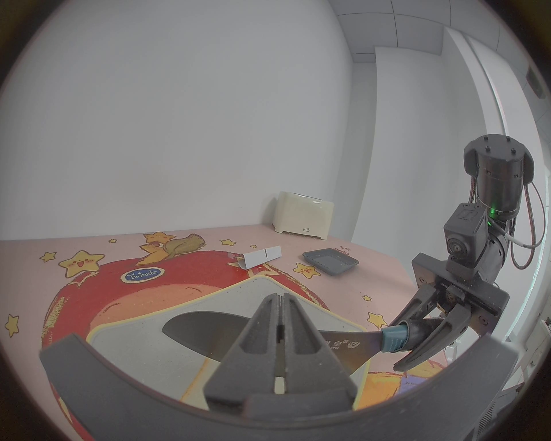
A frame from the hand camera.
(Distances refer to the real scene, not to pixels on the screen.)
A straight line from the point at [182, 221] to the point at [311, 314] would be 0.348m long.
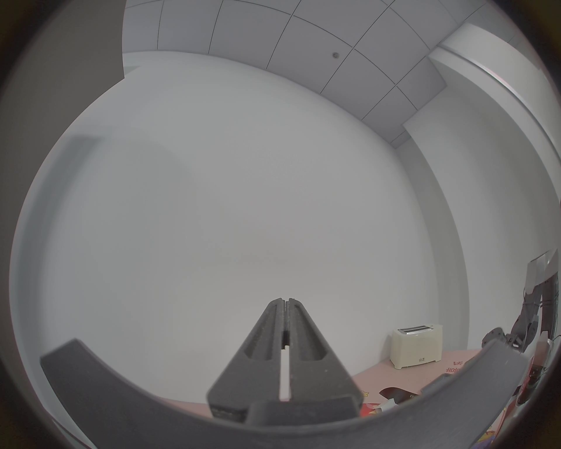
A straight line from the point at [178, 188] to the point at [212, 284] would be 0.274m long.
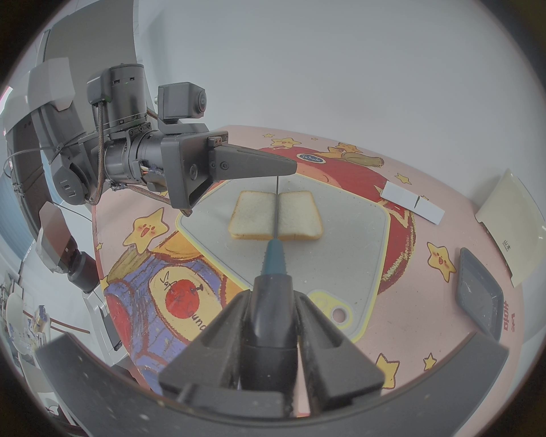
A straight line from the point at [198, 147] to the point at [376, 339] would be 0.206m long.
